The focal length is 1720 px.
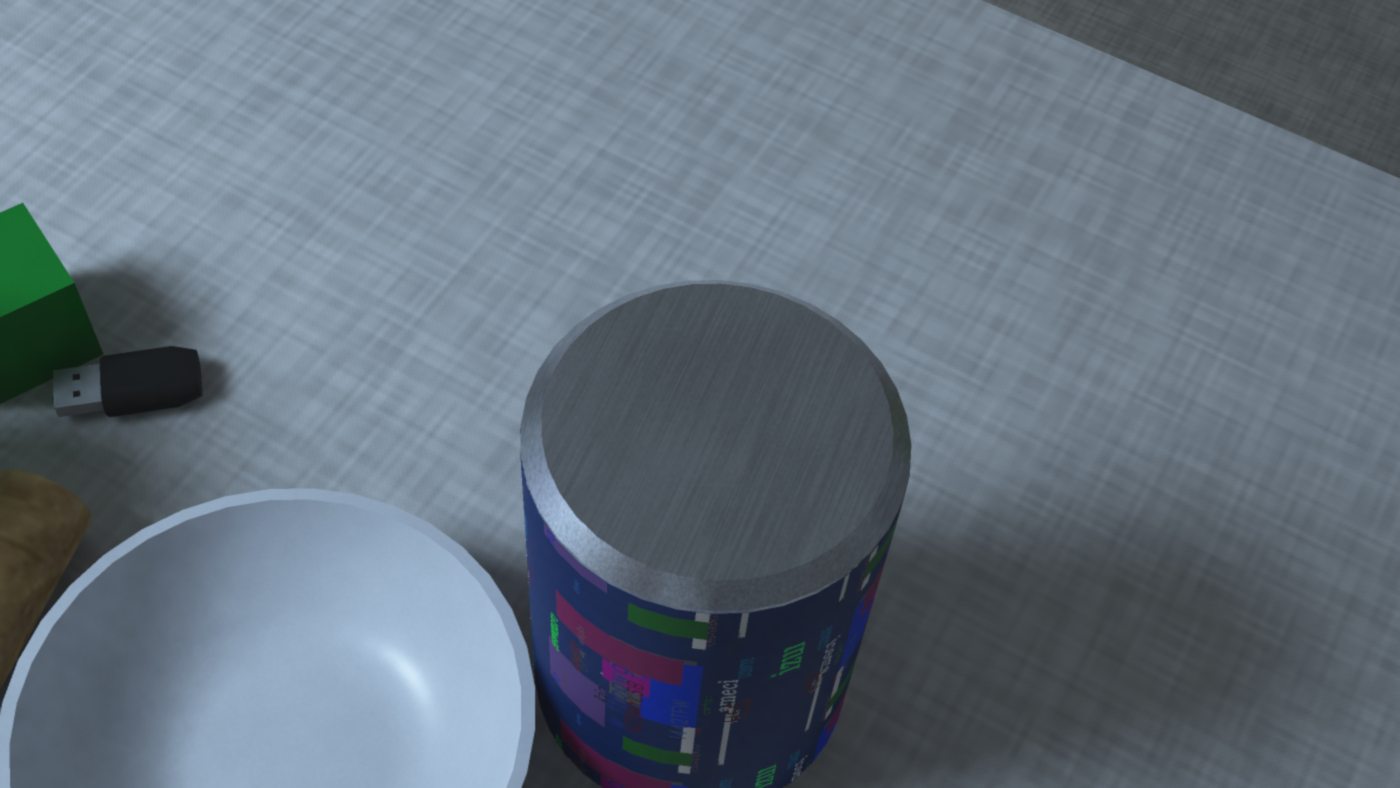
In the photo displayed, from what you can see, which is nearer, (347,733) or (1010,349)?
(347,733)

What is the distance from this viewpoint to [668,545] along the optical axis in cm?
30.7

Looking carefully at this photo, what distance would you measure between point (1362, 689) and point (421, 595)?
9.00 inches

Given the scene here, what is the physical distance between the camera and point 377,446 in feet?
1.458

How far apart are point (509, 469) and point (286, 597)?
0.066 meters

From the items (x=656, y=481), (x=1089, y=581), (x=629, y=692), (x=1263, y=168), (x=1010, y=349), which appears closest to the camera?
(x=656, y=481)

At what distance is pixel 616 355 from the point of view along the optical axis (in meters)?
0.330

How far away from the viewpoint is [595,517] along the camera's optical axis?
0.310 metres

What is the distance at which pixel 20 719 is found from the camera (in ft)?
1.209

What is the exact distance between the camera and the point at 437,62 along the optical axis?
1.709ft

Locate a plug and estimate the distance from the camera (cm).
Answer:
[130, 383], 44.0 cm

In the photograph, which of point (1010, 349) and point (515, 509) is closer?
point (515, 509)

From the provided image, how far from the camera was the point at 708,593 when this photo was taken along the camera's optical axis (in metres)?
0.304

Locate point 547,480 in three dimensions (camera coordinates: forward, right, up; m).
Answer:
(0.315, -0.028, -0.016)

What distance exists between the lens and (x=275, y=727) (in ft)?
1.299

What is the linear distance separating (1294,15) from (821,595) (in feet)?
4.977

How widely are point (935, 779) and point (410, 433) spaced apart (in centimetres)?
15.9

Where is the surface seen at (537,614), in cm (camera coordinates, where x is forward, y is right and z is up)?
(35.7, -3.4, -4.6)
